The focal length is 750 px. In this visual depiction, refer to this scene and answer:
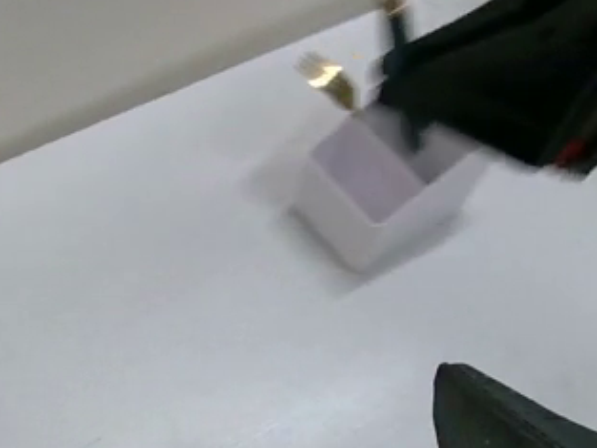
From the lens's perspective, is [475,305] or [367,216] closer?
[367,216]

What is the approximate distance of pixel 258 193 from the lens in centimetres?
69.5

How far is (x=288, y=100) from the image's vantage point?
77.5 centimetres

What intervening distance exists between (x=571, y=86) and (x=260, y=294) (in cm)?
36.6

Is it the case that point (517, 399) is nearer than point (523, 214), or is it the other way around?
point (517, 399)

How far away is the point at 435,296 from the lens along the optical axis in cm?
66.2

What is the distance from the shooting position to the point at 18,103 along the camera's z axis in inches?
25.19

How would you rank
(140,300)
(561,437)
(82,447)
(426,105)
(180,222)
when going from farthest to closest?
(180,222) > (140,300) > (82,447) > (426,105) > (561,437)

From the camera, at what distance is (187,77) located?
769 mm

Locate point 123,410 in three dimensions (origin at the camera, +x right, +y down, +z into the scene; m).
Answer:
(-0.132, 0.141, 0.545)

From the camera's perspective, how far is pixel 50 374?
550 millimetres

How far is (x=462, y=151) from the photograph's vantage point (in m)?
0.63

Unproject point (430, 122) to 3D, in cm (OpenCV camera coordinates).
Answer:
(5.8, -4.5, 34.7)

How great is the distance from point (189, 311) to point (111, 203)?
12.8 cm

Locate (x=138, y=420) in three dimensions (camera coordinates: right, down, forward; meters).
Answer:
(-0.120, 0.147, 0.543)

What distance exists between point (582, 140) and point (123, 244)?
1.355 feet

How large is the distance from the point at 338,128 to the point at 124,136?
20.6cm

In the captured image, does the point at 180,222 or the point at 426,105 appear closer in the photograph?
the point at 426,105

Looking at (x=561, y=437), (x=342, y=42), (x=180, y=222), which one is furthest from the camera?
(x=342, y=42)

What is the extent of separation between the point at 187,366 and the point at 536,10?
37.4 centimetres

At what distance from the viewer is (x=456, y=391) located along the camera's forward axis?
0.14 metres

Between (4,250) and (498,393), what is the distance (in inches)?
22.02

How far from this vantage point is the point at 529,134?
0.33m
